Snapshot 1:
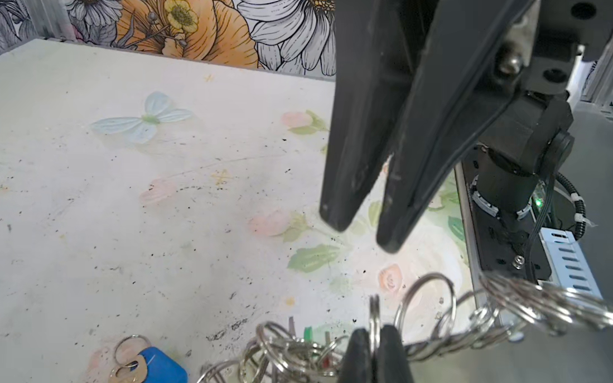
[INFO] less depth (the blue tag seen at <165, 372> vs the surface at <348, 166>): The surface at <348, 166>.
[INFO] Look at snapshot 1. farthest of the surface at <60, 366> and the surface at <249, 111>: The surface at <249, 111>.
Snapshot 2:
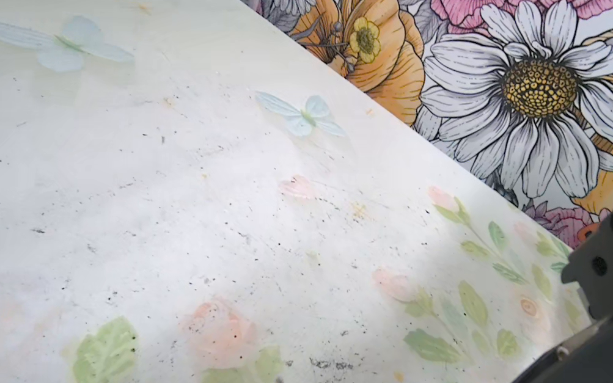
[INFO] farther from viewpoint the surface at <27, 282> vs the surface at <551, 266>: The surface at <551, 266>.
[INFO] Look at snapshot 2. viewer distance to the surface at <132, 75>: 458 mm.
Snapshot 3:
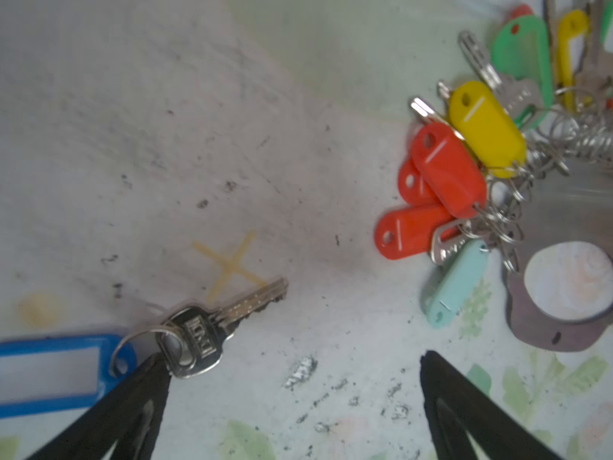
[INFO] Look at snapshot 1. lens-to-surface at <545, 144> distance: 317 mm.
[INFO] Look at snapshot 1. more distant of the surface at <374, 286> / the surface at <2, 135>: The surface at <2, 135>.
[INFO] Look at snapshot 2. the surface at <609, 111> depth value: 534 mm.
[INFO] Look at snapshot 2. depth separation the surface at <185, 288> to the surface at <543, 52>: 279 mm.
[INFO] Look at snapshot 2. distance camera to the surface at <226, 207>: 359 mm.
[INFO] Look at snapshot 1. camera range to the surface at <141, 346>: 338 mm.
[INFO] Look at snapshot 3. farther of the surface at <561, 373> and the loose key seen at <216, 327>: The surface at <561, 373>.
